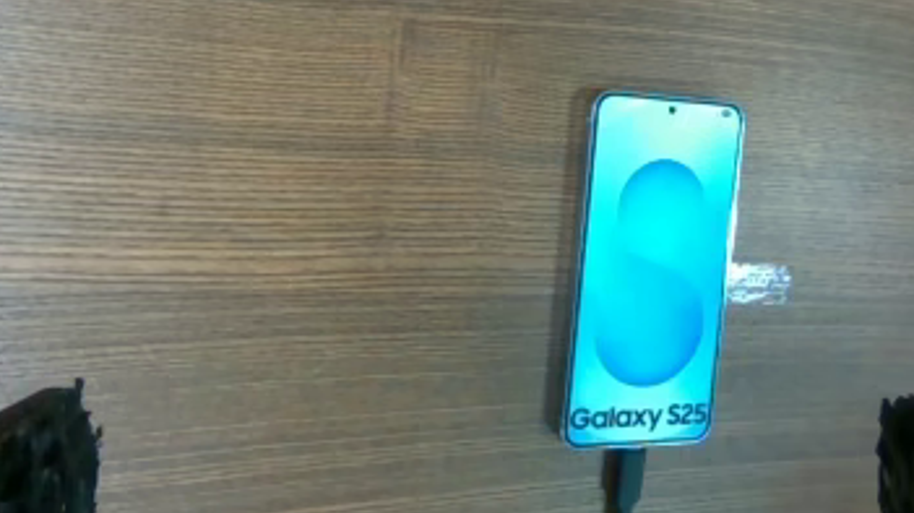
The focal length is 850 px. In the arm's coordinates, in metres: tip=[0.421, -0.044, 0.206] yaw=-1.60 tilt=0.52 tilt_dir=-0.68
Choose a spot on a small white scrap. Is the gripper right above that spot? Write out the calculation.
Small white scrap: at (761, 285)
Where the gripper would land: (295, 204)
Gap right in the picture ~ 0.204 m
Gap up in the picture ~ -0.042 m
Picture right, in the arm's axes = (cos(yaw), sin(yaw)) = (cos(-1.60), sin(-1.60)) = (-0.029, -1.000)
Picture up, in the arm's axes = (-sin(yaw), cos(yaw)) = (1.000, -0.029)
Move = gap right * picture right + gap up * picture up = 0.204 * (-0.029, -1.000) + (-0.042) * (1.000, -0.029) = (-0.048, -0.203) m
Goal = tip + move = (0.421, -0.044) + (-0.048, -0.203) = (0.373, -0.247) m
Distance to move = sqrt((-0.048)**2 + (-0.203)**2) = 0.209 m
Lined up (within 0.02 m)? 0.209 >= 0.02, so no
